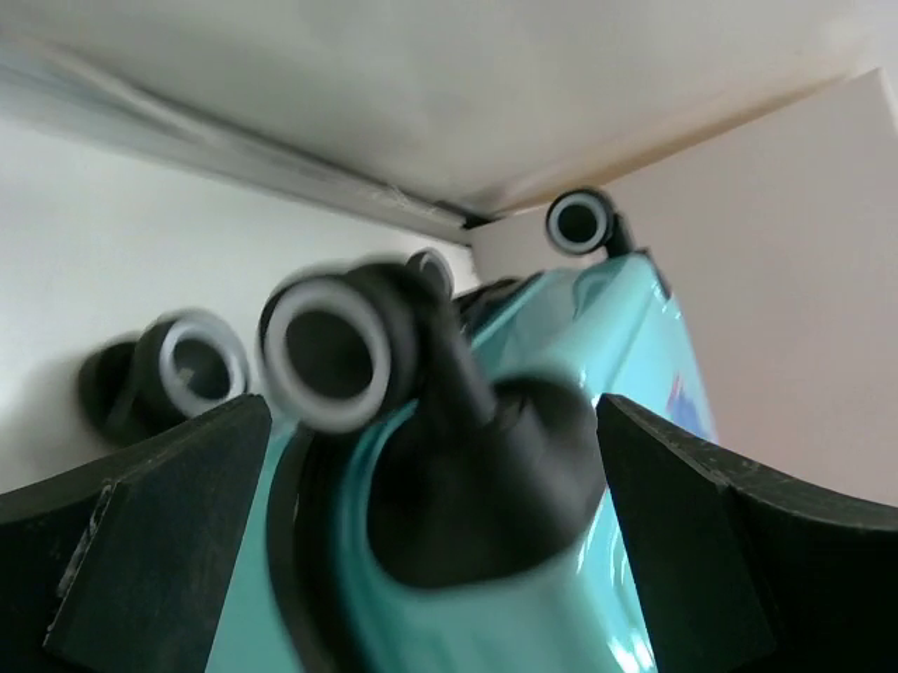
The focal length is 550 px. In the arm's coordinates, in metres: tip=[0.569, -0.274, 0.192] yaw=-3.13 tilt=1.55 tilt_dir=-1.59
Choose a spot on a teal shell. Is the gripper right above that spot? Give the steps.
Teal shell: at (599, 330)
Where the gripper would land: (72, 509)
Offset right in the picture ≈ 0.107 m
Offset up in the picture ≈ 0.088 m
Picture right, in the arm's axes = (cos(yaw), sin(yaw)) = (cos(-3.13), sin(-3.13)) = (-1.000, -0.012)
Picture up, in the arm's axes = (-sin(yaw), cos(yaw)) = (0.012, -1.000)
Move = offset right · picture right + offset up · picture up = 0.107 · (-1.000, -0.012) + 0.088 · (0.012, -1.000) = (-0.106, -0.089) m
Target = tip + move = (0.569, -0.274) + (-0.106, -0.089) = (0.463, -0.363) m
Distance to move = √((-0.106)² + (-0.089)²) = 0.138 m
Lined up (within 0.02 m)? 0.138 ≥ 0.02, so no
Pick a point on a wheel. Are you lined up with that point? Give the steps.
Wheel: at (581, 216)
Where the gripper would land: (72, 509)
Offset right in the picture ≈ 0.194 m
Offset up in the picture ≈ 0.270 m
Picture right, in the arm's axes = (cos(yaw), sin(yaw)) = (cos(-3.13), sin(-3.13)) = (-1.000, -0.012)
Picture up, in the arm's axes = (-sin(yaw), cos(yaw)) = (0.012, -1.000)
Move = offset right · picture right + offset up · picture up = 0.194 · (-1.000, -0.012) + 0.270 · (0.012, -1.000) = (-0.191, -0.272) m
Target = tip + move = (0.569, -0.274) + (-0.191, -0.272) = (0.378, -0.546) m
Distance to move = √((-0.191)² + (-0.272)²) = 0.332 m
Lined up (within 0.02 m)? 0.332 ≥ 0.02, so no
